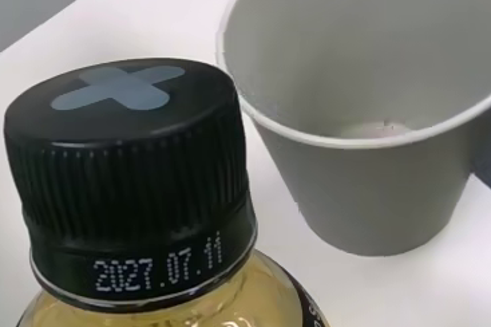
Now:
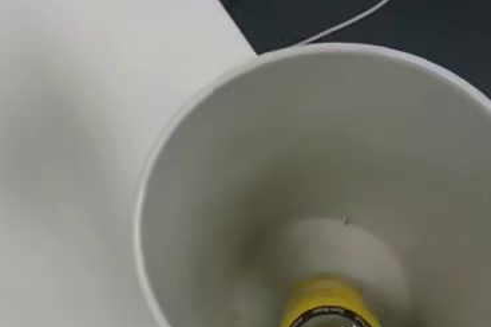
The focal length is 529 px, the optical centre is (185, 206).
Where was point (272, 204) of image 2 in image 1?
[322, 106]
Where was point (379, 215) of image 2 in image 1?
[417, 100]
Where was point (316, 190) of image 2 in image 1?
[359, 88]
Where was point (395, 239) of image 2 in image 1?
[434, 120]
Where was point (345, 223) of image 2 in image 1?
[389, 121]
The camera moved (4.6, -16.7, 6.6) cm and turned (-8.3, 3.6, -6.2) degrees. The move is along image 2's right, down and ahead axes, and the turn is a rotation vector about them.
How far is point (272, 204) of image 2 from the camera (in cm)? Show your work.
In image 1: (322, 106)
Lens distortion: small
Corrected for the turn = (322, 106) rotated by (8.3, -3.6, 6.2) degrees = (306, 40)
Parallax in y = 40 − 204 = -164 px
Pixels from centre = 40 − 206 = -166 px
Depth = (focal length × move down − pixels from centre × move ahead) ÷ parallax = (529 × (-16.7) − (-166) × 6.6) ÷ (-164) = (-8834.3 − (-1095.6)) ÷ (-164) = -7738.7 ÷ (-164) = 47.2 cm
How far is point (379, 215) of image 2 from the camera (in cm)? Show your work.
In image 1: (417, 100)
Lens distortion: small
Corrected for the turn = (417, 100) rotated by (8.3, -3.6, 6.2) degrees = (400, 46)
Parallax in y = 46 − 215 = -169 px
Pixels from centre = 46 − 206 = -160 px
Depth = (focal length × move down − pixels from centre × move ahead) ÷ parallax = (529 × (-16.7) − (-160) × 6.6) ÷ (-169) = (-8834.3 − (-1056)) ÷ (-169) = -7778.3 ÷ (-169) = 46.0 cm
